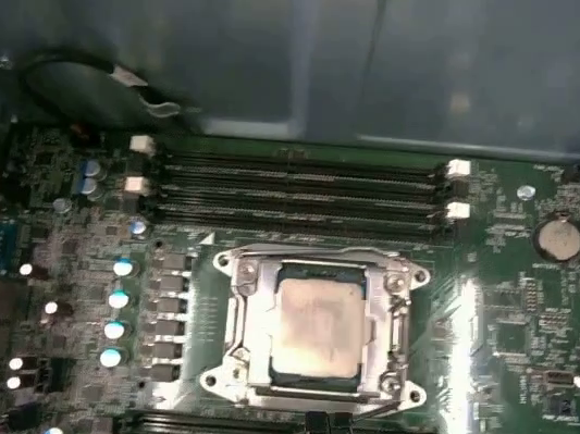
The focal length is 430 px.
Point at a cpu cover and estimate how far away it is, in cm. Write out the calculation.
Position in the image: (248, 318)
Edge pixels: (225, 326), (408, 333)
Apparent span = √((408 − 225)² + (333 − 326)²) = 183 px
True span ≈ 8.4 cm
Distance = focal length × true span / apparent span = 430 × 8.4 / 183 = 19.7 cm
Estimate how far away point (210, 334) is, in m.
0.201
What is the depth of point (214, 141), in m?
0.216
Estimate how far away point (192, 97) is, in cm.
19.2
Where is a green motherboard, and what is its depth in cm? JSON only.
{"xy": [501, 327], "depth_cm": 20.4}
